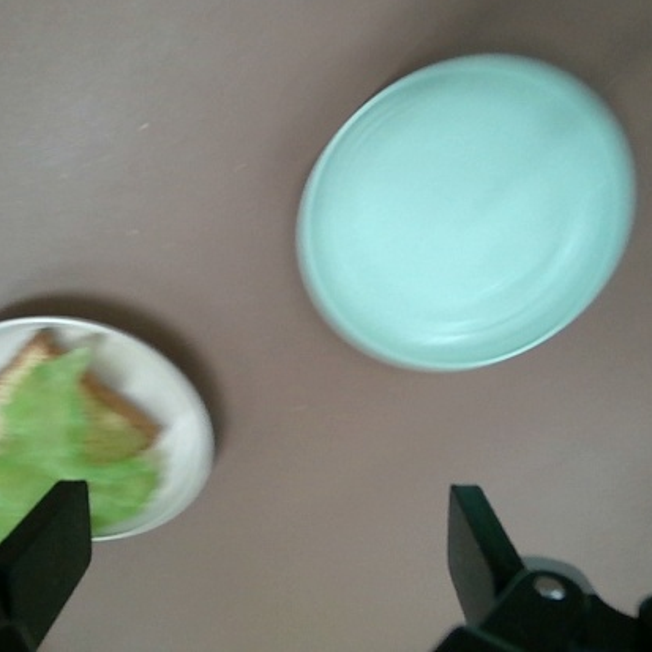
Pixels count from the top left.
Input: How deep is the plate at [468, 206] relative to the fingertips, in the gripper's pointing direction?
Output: 0.229 m
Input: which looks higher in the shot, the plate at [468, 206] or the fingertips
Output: The plate at [468, 206]
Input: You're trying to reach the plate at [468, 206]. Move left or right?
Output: Right
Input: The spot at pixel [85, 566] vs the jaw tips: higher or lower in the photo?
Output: Lower
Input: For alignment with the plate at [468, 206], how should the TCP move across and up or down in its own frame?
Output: 0.108 m right; 0.077 m up
